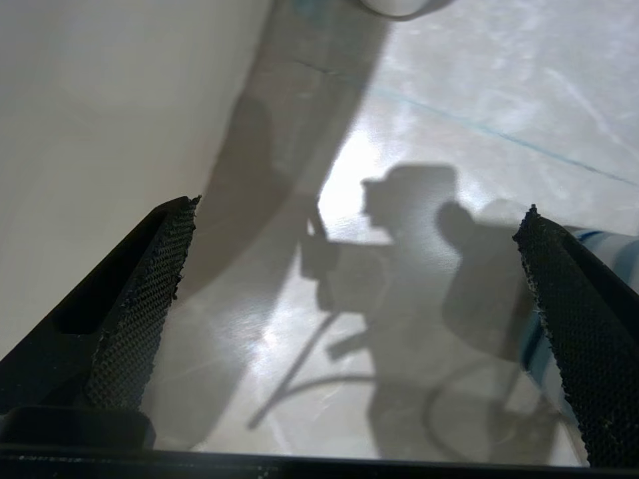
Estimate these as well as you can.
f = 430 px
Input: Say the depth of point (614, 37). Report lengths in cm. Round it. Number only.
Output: 31
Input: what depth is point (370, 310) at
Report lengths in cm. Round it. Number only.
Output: 33
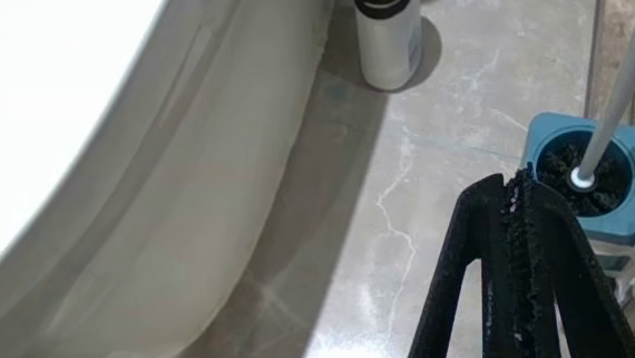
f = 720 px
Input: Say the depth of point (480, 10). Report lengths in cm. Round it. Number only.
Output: 86
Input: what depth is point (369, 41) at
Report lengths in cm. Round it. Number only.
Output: 76
